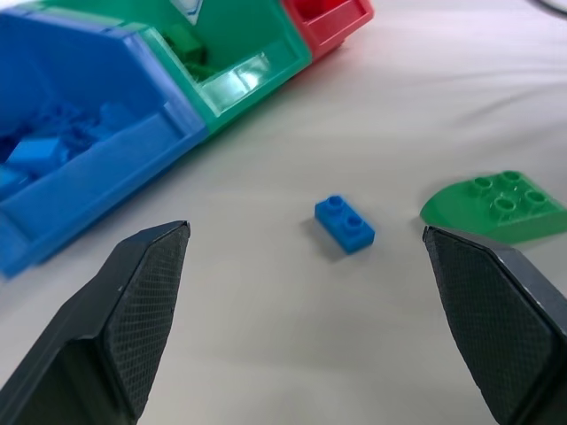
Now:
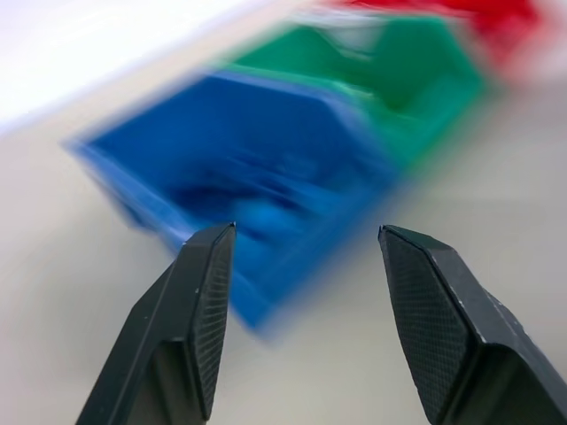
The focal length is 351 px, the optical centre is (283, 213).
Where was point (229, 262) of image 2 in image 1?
on the gripper
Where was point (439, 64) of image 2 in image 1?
[272, 28]
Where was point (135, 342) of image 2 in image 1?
on the gripper
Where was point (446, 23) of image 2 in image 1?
out of view
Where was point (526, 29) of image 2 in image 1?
[358, 11]
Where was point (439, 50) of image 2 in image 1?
[272, 14]
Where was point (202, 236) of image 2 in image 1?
on the gripper
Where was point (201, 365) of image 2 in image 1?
on the gripper
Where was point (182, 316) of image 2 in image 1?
on the gripper
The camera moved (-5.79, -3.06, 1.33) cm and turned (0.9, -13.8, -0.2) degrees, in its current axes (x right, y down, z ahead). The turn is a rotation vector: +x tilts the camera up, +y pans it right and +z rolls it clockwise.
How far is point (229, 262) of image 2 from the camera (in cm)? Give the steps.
In image 1: it moves with the camera, so can't triangulate
Depth by eye ≈ 9.0 cm
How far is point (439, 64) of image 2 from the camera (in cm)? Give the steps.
In image 1: (272, 28)
Lens distortion: small
Without the rotation = (272, 28) rotated by (-0.9, 13.8, 0.2) degrees = (358, 31)
Disparity in x = 358 − 439 = -81 px
Pixels from centre = 358 − 283 = 75 px
Depth = (focal length × move right − pixels from centre × move ahead) ÷ disparity = (351 × (-5.79) − 75 × 1.33) ÷ (-81) = (-2032.29 − 99.75) ÷ (-81) = -2132.04 ÷ (-81) = 26.3 cm
